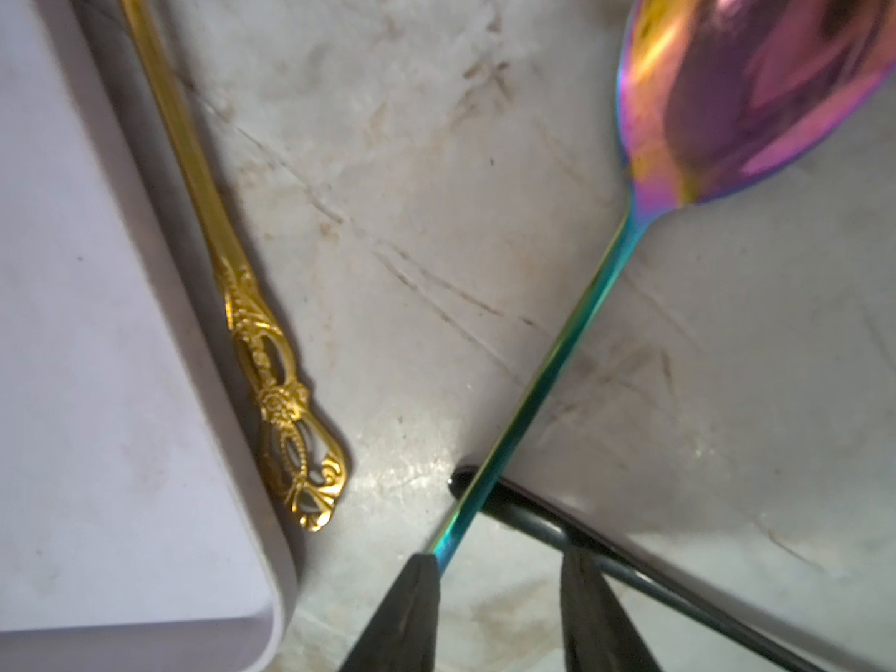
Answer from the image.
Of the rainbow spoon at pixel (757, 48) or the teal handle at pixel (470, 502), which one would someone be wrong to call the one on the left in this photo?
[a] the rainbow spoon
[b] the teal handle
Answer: [a]
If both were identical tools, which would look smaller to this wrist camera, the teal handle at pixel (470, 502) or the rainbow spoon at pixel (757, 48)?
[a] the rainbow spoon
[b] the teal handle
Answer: [b]
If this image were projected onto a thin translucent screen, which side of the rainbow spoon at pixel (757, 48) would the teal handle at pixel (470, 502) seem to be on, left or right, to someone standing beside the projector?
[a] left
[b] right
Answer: [a]
